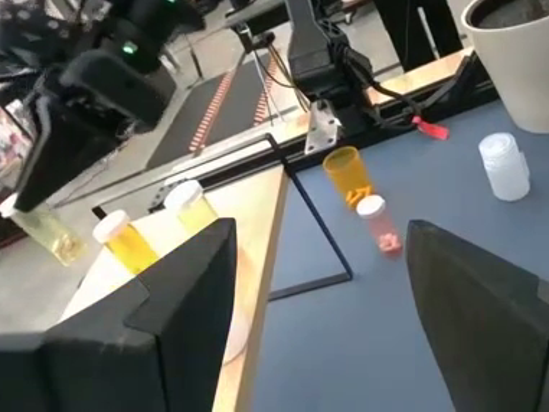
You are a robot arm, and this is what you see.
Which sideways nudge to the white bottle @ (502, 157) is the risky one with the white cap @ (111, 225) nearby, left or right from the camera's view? Left.
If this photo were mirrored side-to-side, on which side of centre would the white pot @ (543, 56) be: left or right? Left.
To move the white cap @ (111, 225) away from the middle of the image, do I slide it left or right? Left.
